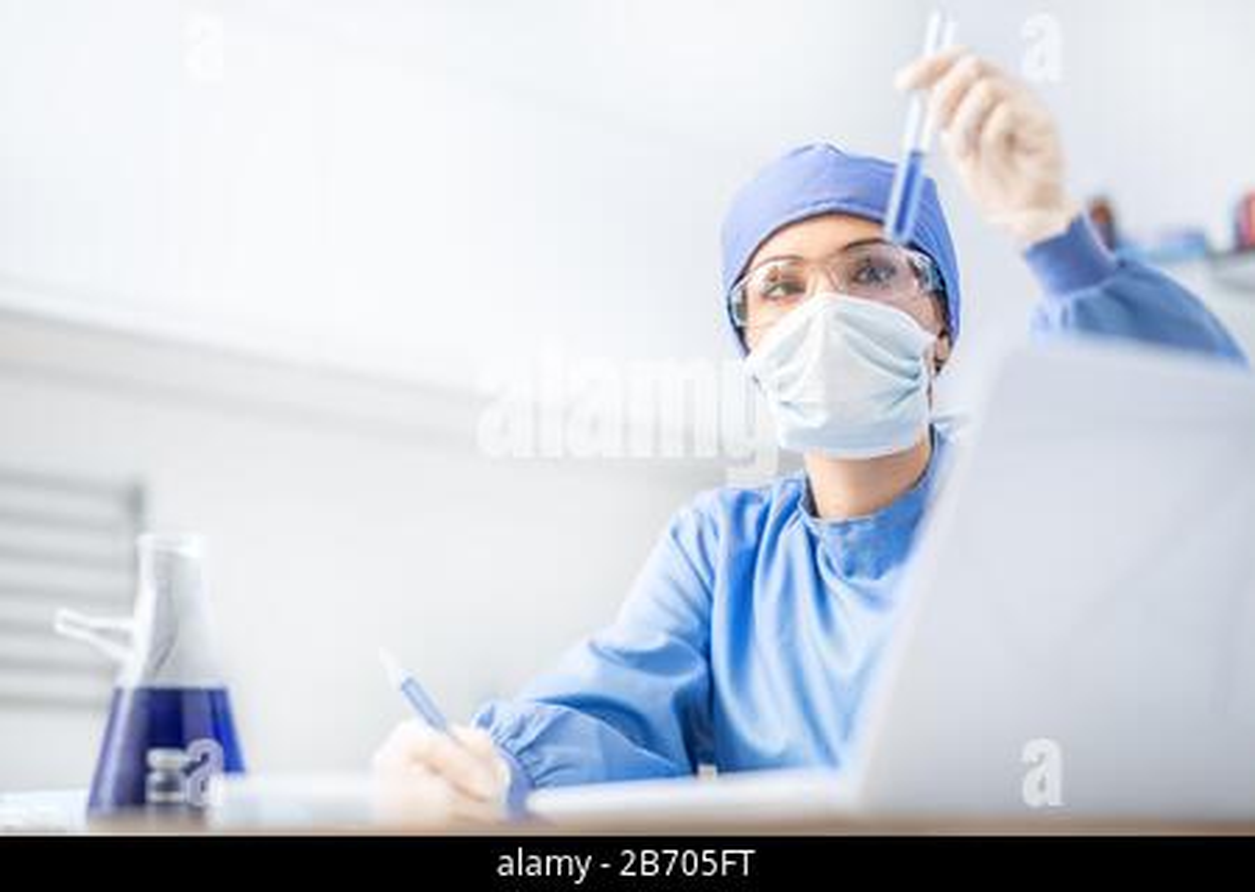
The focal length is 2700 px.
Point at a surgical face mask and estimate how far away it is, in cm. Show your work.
Pixel: (846, 377)
Edges: (748, 358), (927, 394)
Size in the image = sqrt((927 - 748)^2 + (394 - 358)^2) = 183 px
Physical size ≈ 13.4 cm
Depth = focal length * physical size / size in the image = 2700 * 13.4 / 183 = 197.7 cm
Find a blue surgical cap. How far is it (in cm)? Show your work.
Pixel: (829, 196)
Edges: (737, 196), (949, 232)
Size in the image = sqrt((949 - 737)^2 + (232 - 196)^2) = 215 px
Physical size ≈ 17.4 cm
Depth = focal length * physical size / size in the image = 2700 * 17.4 / 215 = 218.5 cm
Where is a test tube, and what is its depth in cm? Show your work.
Pixel: (916, 143)
Edges: (896, 243), (941, 12)
Size in the image = sqrt((941 - 896)^2 + (243 - 12)^2) = 235 px
Physical size ≈ 14.5 cm
Depth = focal length * physical size / size in the image = 2700 * 14.5 / 235 = 166.6 cm
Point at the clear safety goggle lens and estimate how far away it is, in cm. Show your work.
Pixel: (835, 274)
Edges: (729, 296), (935, 266)
Size in the image = sqrt((935 - 729)^2 + (296 - 266)^2) = 208 px
Physical size ≈ 16.7 cm
Depth = focal length * physical size / size in the image = 2700 * 16.7 / 208 = 216.8 cm
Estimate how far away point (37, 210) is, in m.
2.78
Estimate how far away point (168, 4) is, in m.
2.88
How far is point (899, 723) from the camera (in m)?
1.36
